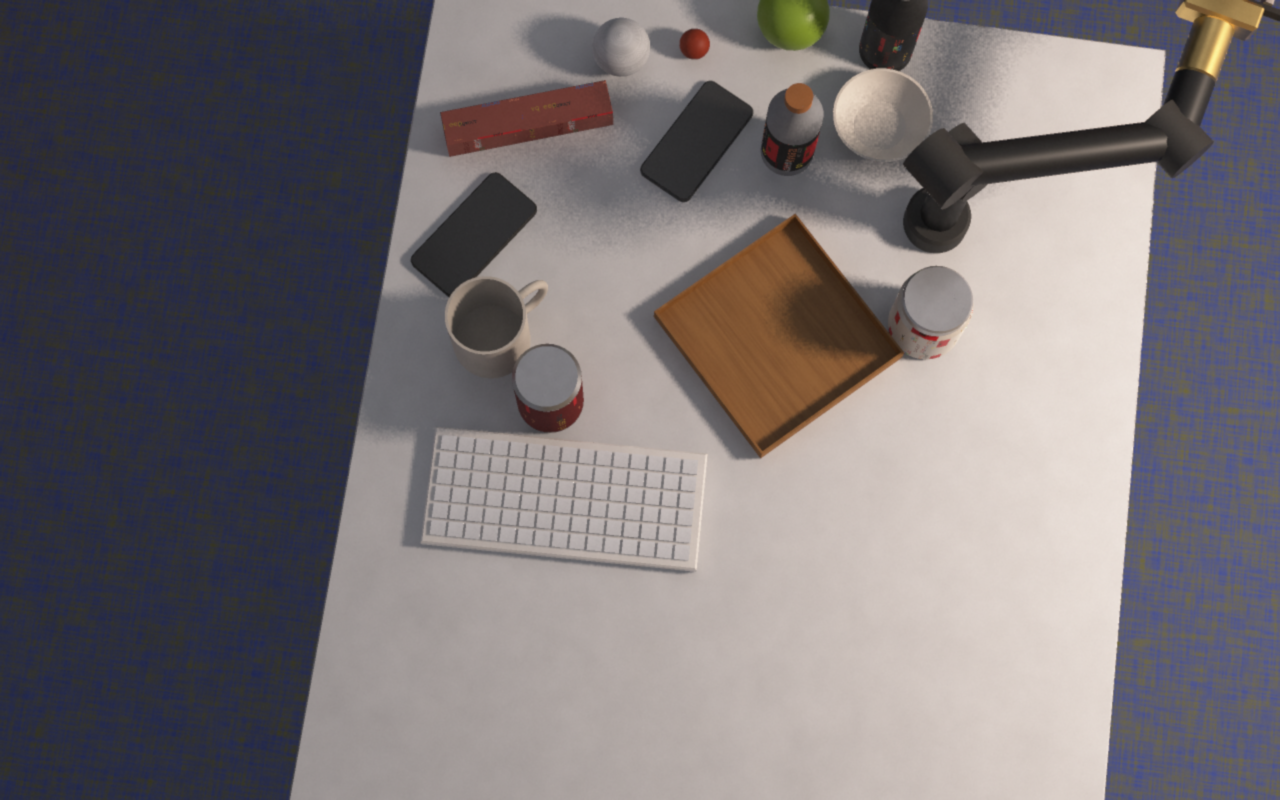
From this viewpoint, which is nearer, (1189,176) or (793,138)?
(793,138)

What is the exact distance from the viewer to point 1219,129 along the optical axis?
2917 millimetres

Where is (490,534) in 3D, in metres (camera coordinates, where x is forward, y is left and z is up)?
(2.092, 0.162, -0.146)

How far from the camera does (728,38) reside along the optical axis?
225.1cm

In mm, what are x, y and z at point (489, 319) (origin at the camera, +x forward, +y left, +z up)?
(2163, 169, 90)

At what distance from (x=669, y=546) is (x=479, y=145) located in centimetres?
50.9

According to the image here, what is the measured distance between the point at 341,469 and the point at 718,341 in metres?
0.83

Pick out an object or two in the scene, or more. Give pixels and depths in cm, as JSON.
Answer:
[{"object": "bowl", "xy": [882, 115], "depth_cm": 222.5}, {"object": "keyboard", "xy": [564, 499], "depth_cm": 210.2}]

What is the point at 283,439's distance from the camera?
109.93 inches

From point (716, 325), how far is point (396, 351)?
0.36 meters

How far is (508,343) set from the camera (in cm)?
215.7

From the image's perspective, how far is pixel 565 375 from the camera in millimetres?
2039

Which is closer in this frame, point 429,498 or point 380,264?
point 429,498

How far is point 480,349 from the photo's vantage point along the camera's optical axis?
2.15 metres

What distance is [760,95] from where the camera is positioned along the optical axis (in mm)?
2234

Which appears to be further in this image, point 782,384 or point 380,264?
point 380,264

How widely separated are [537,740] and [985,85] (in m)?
0.91

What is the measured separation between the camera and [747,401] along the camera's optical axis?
214.4 cm
